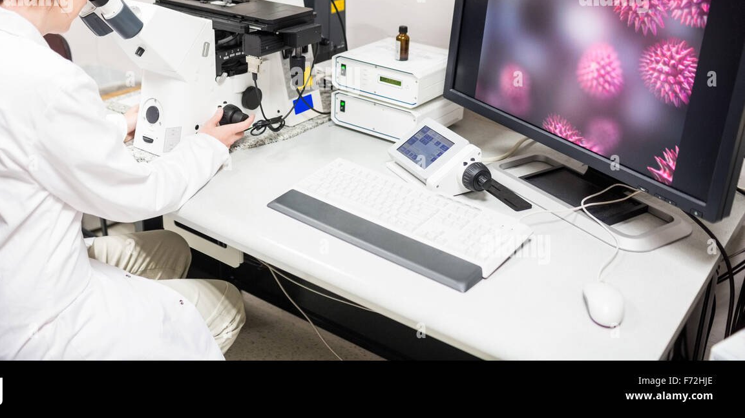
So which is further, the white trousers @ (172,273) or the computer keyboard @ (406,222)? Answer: the white trousers
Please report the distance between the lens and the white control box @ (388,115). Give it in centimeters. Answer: approximately 209.7 centimeters
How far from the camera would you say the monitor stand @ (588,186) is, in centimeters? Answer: approximately 193.4 centimeters
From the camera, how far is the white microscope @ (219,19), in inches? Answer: approximately 79.6 inches
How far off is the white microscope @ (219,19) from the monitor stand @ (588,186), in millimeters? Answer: approximately 742 millimeters
